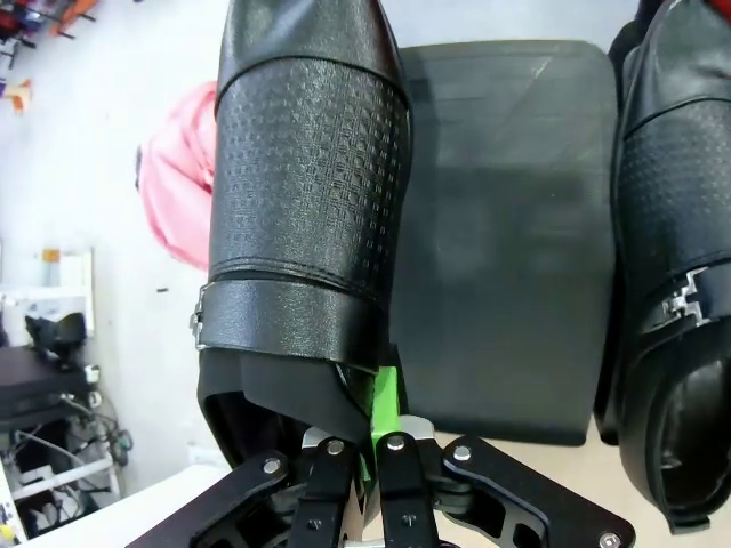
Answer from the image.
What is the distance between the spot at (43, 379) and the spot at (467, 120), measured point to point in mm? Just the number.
2352
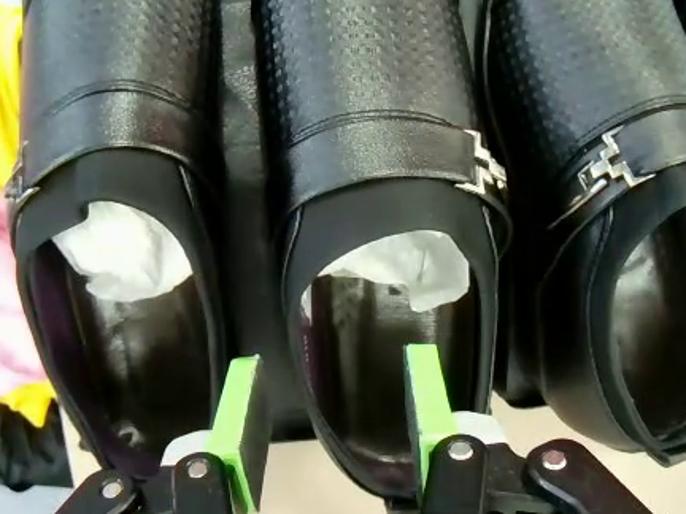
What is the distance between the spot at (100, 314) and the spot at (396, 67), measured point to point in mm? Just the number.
143
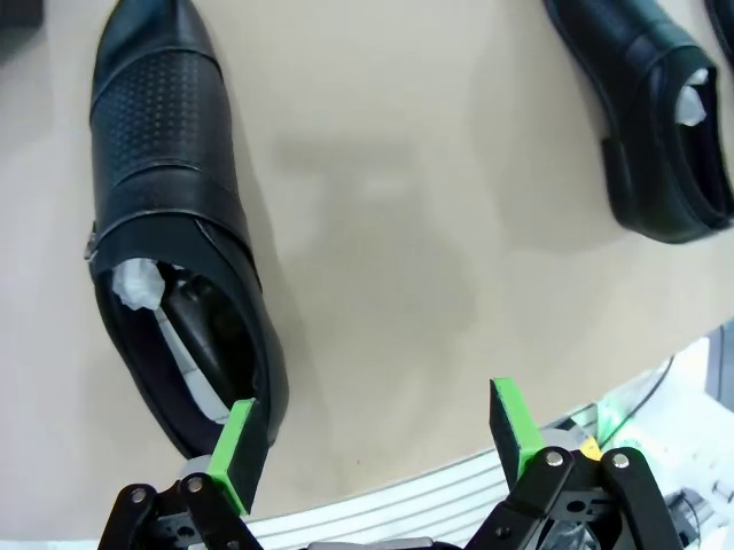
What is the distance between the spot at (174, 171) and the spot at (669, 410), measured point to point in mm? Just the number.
588
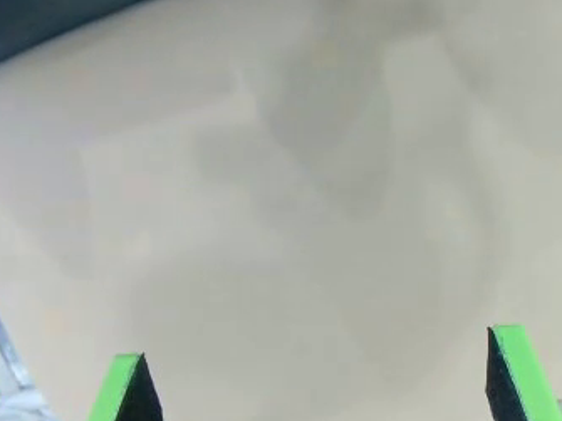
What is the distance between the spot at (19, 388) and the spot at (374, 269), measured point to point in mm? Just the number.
1560
